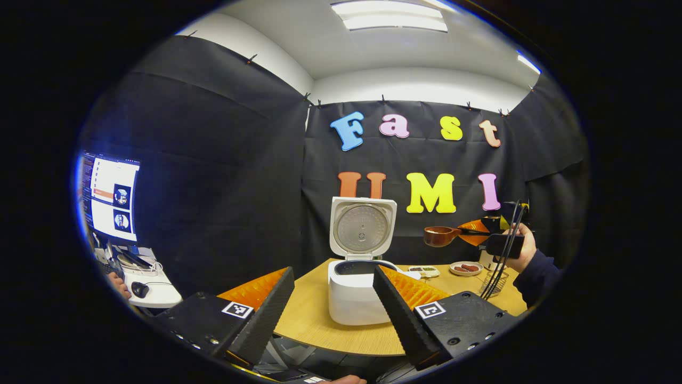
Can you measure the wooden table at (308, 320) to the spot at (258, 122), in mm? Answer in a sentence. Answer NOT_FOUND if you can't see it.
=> That's roughly 1056mm.
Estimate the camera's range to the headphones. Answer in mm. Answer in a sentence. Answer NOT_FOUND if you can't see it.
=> NOT_FOUND
